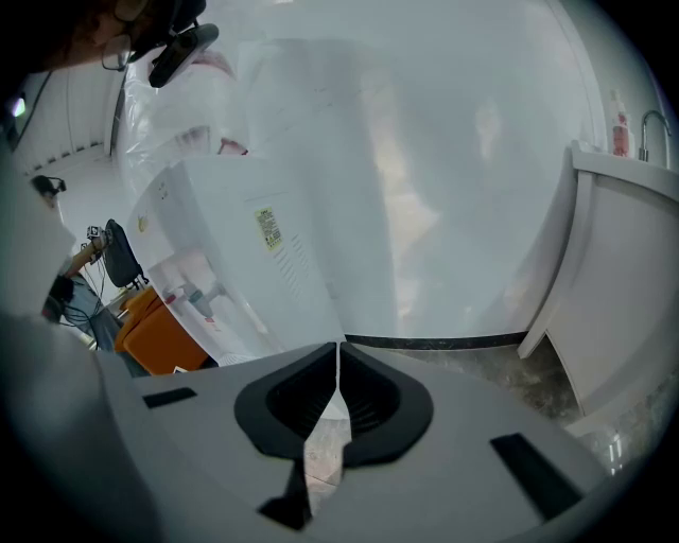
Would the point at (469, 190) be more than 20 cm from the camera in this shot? yes
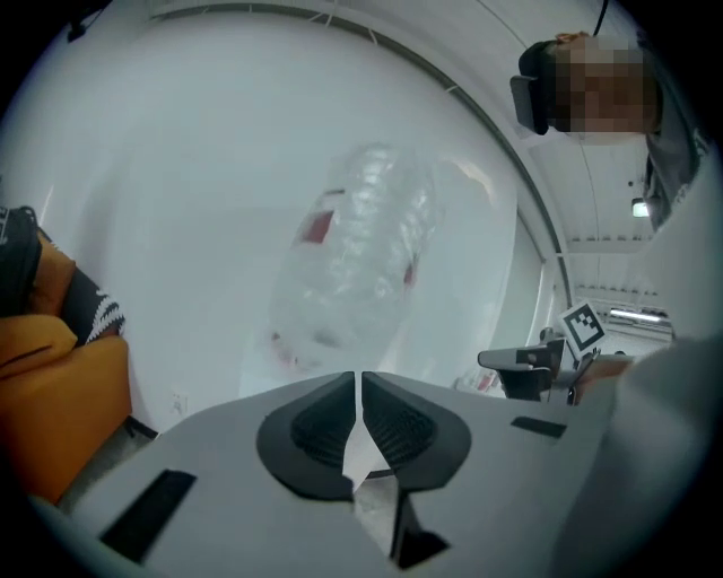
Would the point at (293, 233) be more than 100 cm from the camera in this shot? no
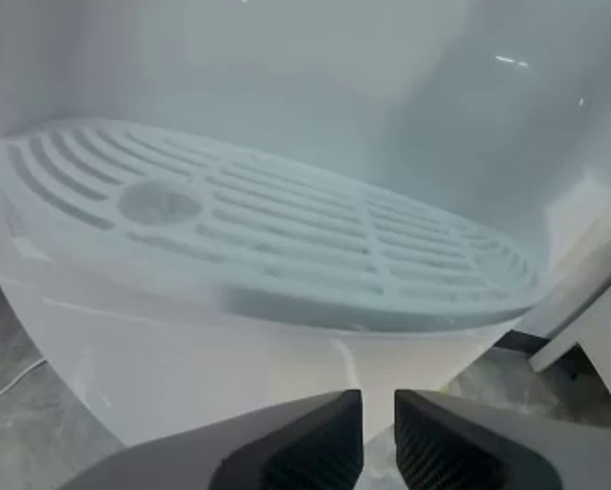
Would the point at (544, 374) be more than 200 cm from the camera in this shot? no
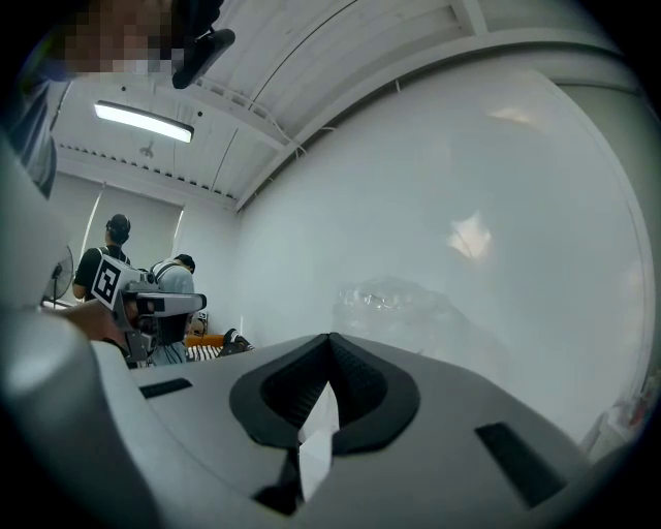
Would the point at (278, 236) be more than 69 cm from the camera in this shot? yes
